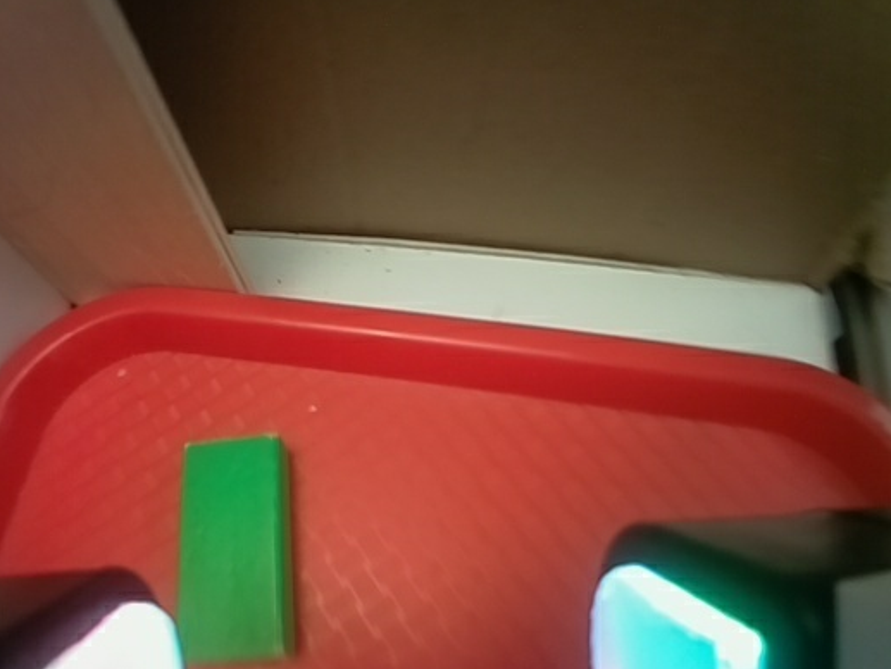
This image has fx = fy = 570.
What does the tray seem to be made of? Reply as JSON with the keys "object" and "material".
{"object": "tray", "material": "plastic"}
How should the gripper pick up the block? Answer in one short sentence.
Close the fingers gently on its two long sides and lift it straight up, clear of the rim.
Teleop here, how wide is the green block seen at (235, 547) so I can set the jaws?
The green block seen at (235, 547) has a width of 1.3 in.
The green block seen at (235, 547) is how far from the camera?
The green block seen at (235, 547) appears at a camera distance of 6.3 in.
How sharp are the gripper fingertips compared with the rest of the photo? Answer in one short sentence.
The fingertips are blurry and out of focus, while the things beyond them are somewhat clearer.
